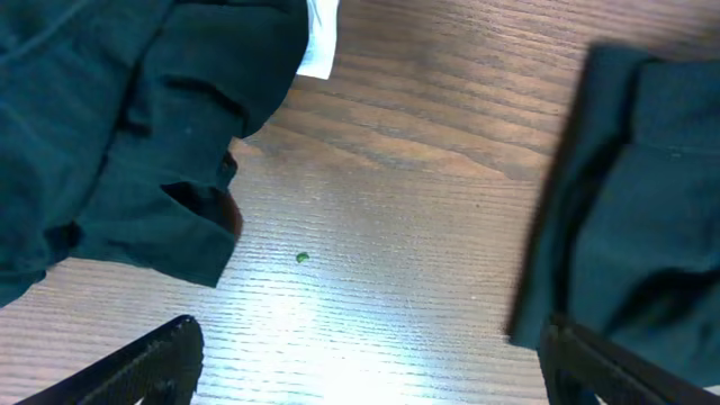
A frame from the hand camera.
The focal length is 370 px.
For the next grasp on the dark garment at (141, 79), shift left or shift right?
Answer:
For the dark garment at (141, 79), it's left.
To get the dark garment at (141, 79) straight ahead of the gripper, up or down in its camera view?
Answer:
Direction: up.
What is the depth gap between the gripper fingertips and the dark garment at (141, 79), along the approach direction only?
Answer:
That'd be 12.7 cm.
